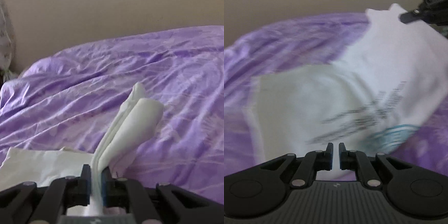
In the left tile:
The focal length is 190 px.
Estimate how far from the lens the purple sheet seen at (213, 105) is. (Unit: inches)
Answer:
Approximately 17.1 inches
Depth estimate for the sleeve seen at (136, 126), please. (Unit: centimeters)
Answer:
Approximately 15.0 centimeters
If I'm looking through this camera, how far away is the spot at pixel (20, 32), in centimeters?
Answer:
Approximately 156.0 centimeters
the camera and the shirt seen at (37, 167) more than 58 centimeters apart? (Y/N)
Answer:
N
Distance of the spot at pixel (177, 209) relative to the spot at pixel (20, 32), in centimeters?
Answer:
Approximately 190.5 centimeters
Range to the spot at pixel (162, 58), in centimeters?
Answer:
Approximately 66.6 centimeters
